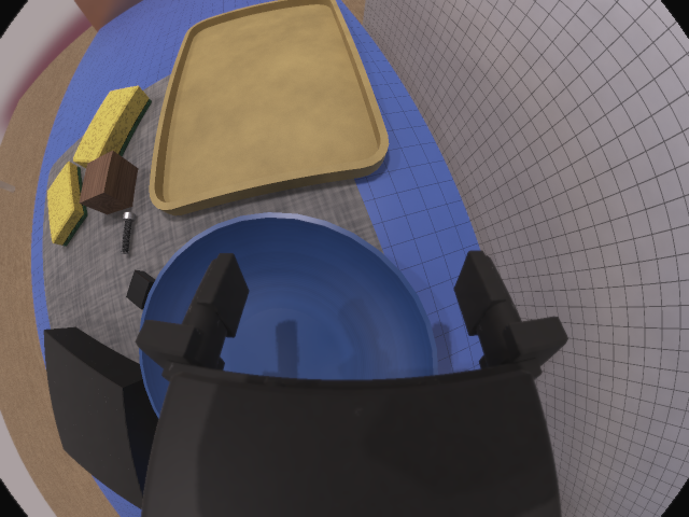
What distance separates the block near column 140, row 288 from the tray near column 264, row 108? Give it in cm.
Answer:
Around 18.3 cm
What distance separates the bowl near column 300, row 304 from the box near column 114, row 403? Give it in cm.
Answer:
Around 16.8 cm
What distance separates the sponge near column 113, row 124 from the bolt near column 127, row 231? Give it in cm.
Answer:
Around 11.7 cm
